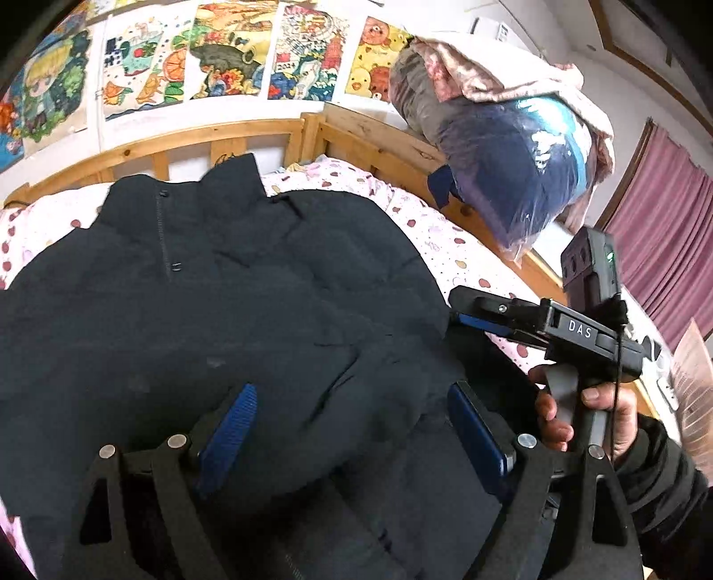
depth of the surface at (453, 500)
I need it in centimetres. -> 13.2
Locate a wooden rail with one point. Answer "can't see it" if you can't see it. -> (249, 129)
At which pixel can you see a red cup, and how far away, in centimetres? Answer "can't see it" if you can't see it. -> can't see it
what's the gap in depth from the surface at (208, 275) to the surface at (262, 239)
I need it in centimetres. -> 3.8
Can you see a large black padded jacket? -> yes
